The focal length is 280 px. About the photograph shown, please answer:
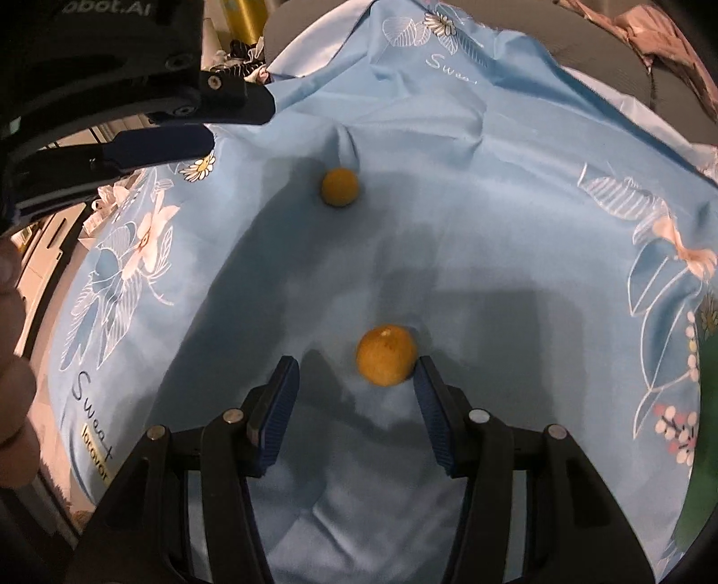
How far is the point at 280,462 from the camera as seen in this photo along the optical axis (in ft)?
0.35

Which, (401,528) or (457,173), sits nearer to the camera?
(401,528)

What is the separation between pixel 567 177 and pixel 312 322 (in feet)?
0.66

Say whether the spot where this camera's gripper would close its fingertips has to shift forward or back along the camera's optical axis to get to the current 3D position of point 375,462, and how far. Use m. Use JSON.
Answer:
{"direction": "back", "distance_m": 0.025}

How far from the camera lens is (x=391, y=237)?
0.541 feet

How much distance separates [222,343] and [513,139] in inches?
9.19

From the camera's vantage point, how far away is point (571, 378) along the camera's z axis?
0.350 ft

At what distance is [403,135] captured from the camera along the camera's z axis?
18.1cm

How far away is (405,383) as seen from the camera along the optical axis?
12.1cm

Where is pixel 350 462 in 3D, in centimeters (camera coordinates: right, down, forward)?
(-0.5, 7.4, 10.5)

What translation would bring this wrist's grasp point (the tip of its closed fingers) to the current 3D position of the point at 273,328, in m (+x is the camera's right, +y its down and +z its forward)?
(-0.048, -0.018, 0.015)

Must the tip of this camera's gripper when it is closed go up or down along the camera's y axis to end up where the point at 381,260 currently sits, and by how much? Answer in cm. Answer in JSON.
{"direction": "up", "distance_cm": 5.5}

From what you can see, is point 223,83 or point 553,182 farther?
point 553,182

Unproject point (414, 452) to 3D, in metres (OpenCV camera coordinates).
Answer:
(0.024, 0.069, 0.105)

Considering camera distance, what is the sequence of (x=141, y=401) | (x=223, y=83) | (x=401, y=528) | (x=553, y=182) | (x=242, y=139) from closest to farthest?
1. (x=223, y=83)
2. (x=401, y=528)
3. (x=141, y=401)
4. (x=553, y=182)
5. (x=242, y=139)

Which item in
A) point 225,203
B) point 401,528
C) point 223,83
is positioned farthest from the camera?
point 225,203

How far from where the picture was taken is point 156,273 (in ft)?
0.59

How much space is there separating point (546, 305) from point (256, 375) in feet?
0.53

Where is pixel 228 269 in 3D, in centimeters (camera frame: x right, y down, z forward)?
(-6.8, -1.3, 13.1)

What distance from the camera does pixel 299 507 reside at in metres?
0.09

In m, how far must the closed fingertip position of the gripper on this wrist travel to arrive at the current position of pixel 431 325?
0.04

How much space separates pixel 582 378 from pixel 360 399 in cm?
11.8

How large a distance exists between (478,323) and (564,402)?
0.210ft

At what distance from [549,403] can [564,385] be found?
0.044 feet

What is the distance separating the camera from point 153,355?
0.14m

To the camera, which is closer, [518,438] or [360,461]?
[518,438]

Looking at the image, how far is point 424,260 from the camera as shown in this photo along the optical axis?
154mm
